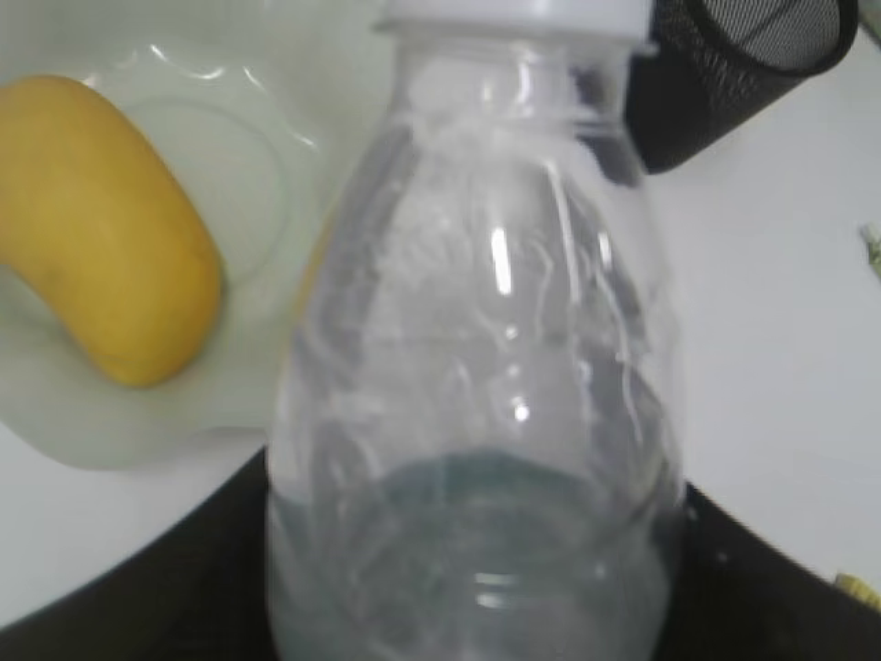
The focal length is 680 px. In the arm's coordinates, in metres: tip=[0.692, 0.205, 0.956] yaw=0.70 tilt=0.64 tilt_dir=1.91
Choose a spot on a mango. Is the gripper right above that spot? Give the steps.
Mango: pixel (102, 233)
Spot straight below the gripper: (339, 469)
Offset right in the image ≈ -0.090 m
Offset up in the image ≈ 0.080 m
Image right, in the arm's axes = (cos(yaw), sin(yaw)) = (cos(0.70), sin(0.70)) = (0.765, 0.644)
Image up, in the arm's axes = (-sin(yaw), cos(yaw)) = (-0.644, 0.765)
Move = offset right * image right + offset up * image up = -0.090 * (0.765, 0.644) + 0.080 * (-0.644, 0.765) = (-0.120, 0.003) m
Target = tip + move = (0.692, 0.205) + (-0.120, 0.003) = (0.572, 0.208) m
Distance to move = sqrt((-0.120)^2 + 0.003^2) = 0.120 m
Lined up (within 0.02 m)? 0.120 >= 0.02, so no
